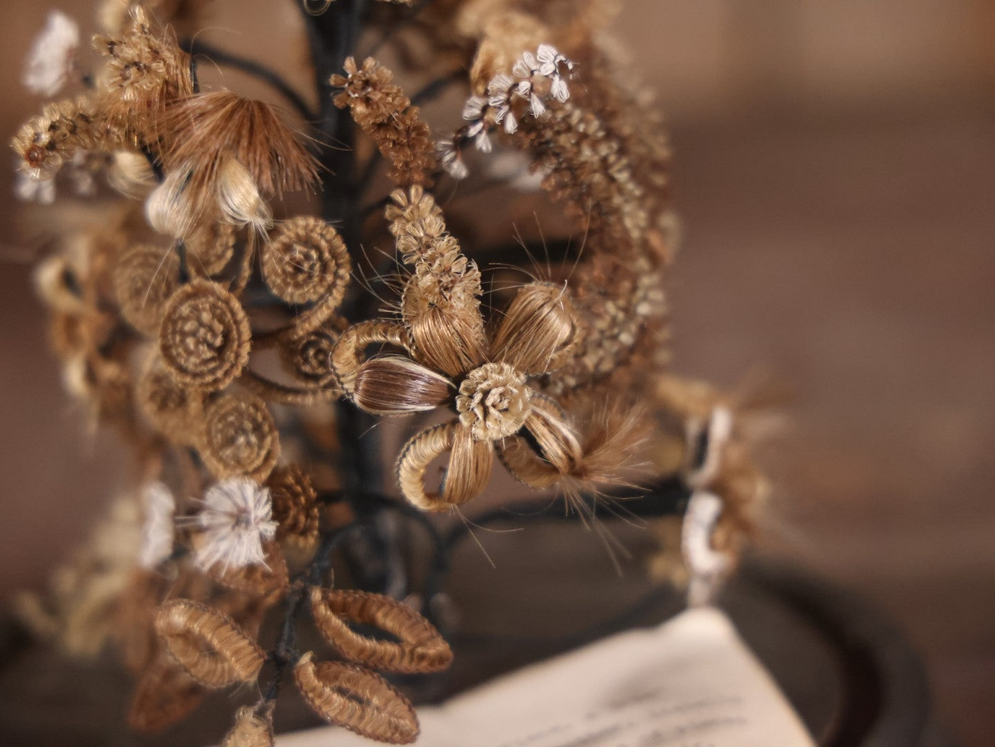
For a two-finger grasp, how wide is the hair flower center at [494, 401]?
1.2 cm.
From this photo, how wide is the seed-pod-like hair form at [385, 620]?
1.1 cm.
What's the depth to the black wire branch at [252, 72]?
21.7 cm.
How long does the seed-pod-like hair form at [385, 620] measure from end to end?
2.4 cm.
